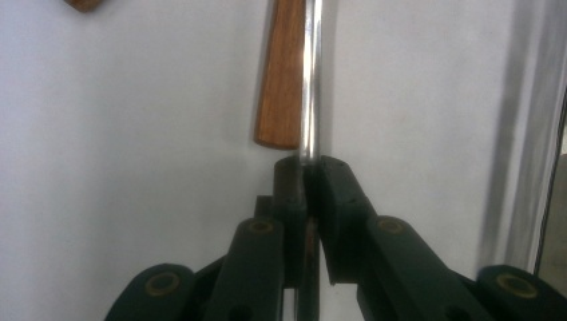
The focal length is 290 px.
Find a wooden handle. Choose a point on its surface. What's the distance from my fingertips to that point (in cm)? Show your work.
Where the fingertips would meet: at (306, 177), depth ≈ 11.2 cm
Wooden handle: at (278, 121), depth ≈ 9.9 cm
Forward = object depth - fingertip depth = 9.9 - 11.2 = -1.3 cm
Right of the fingertips ≈ -1.0 cm
Down from the fingertips ≈ -2.0 cm
Distance = sqrt(forward^2 + right^2 + down^2) = sqrt((-1.3)^2 + (-1.0)^2 + (-2.0)^2) = 2.6 cm
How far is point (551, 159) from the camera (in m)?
0.12
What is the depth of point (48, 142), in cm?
10.3
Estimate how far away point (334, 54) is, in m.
0.11
